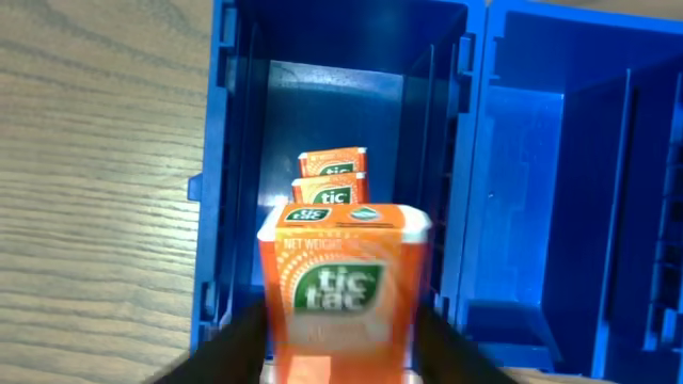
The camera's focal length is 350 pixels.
**Would you say the point at (288, 333) sits under 1.8 inches away from the camera?**
No

**Tell me which of the point at (73, 22) and the orange mint box near (342, 280) is more distant from the lens.**
The point at (73, 22)

**What distance separates the point at (398, 60) from the camera?**
Approximately 7.4 inches

